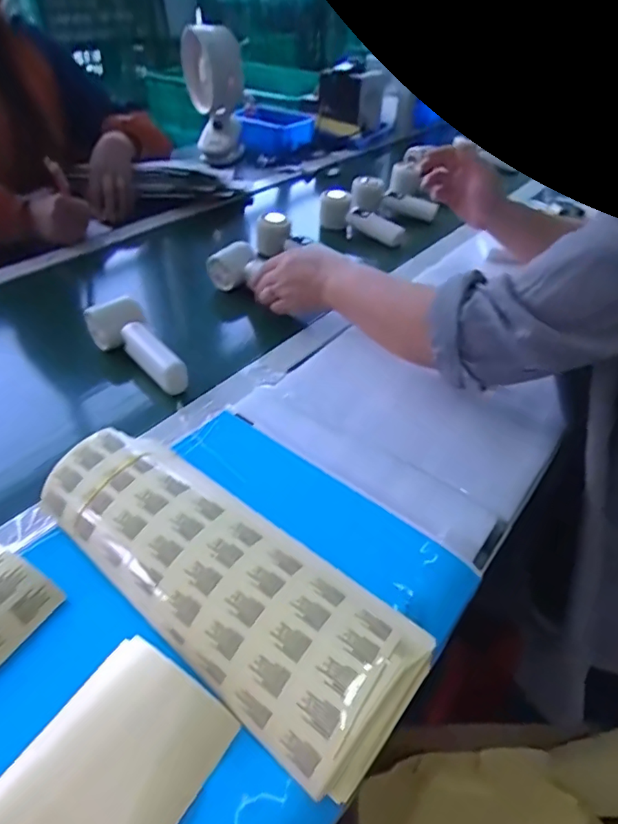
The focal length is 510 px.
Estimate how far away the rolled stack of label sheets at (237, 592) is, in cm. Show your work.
Edge pixels: (44, 483), (391, 730)
Physical size ≈ 32.0 cm
Size in the image = sqrt((391 - 44)^2 + (730 - 483)^2) = 426 px
Distance from the camera = focal length * physical size / size in the image = 510 * 32.0 / 426 = 38.3 cm
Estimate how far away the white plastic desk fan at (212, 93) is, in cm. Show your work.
Edge pixels: (201, 21), (224, 165)
Physical size ≈ 34.0 cm
Size in the image = sqrt((224 - 201)^2 + (165 - 21)^2) = 146 px
Distance from the camera = focal length * physical size / size in the image = 510 * 34.0 / 146 = 118.8 cm
